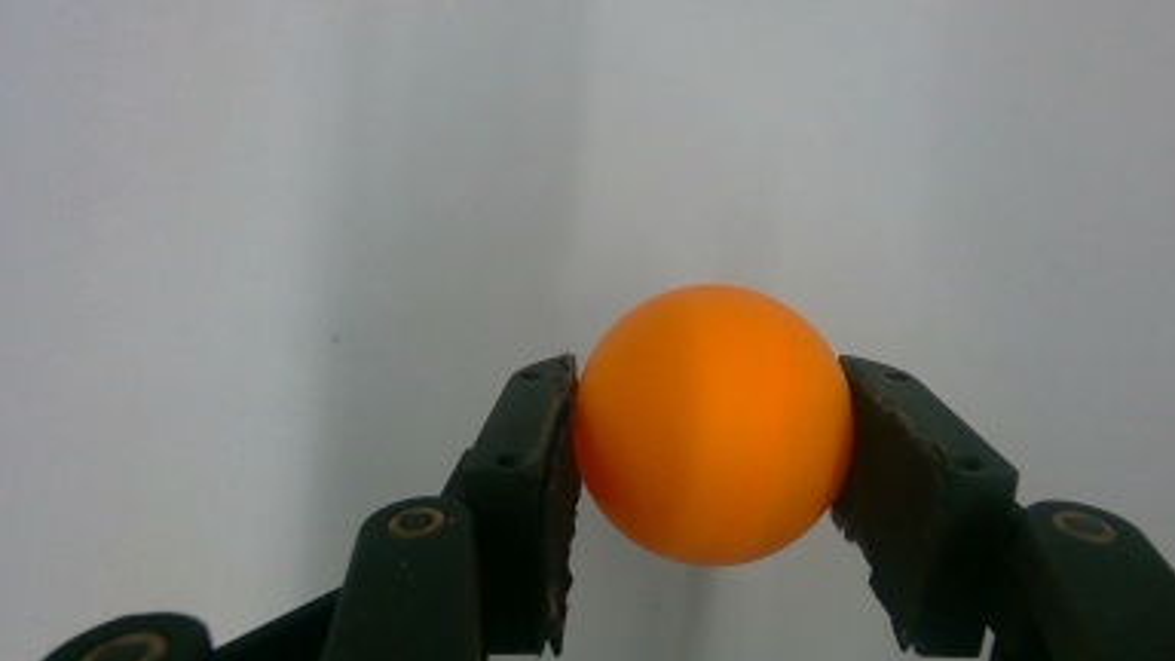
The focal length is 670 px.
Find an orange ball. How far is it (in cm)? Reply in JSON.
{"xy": [714, 402], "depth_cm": 7.1}
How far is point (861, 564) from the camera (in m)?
0.158
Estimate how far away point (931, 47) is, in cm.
15.9
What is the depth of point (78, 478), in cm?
18.0
